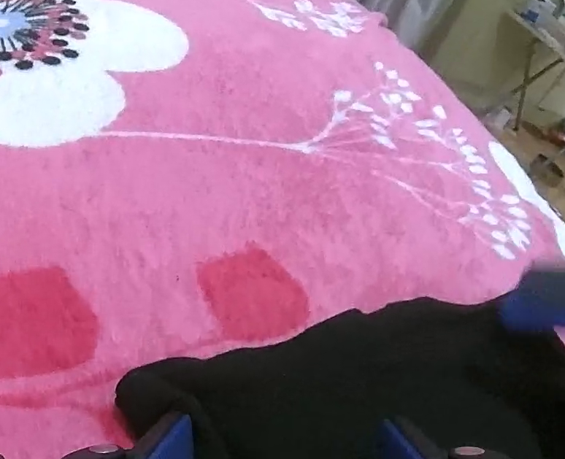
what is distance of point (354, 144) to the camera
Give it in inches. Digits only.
13.3
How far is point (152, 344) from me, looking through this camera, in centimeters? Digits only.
18.6
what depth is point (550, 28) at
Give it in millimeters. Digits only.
1698
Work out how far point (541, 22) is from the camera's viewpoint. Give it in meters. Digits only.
1.712
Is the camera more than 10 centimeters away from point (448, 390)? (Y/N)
Y
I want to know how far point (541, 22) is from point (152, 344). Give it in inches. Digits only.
77.5
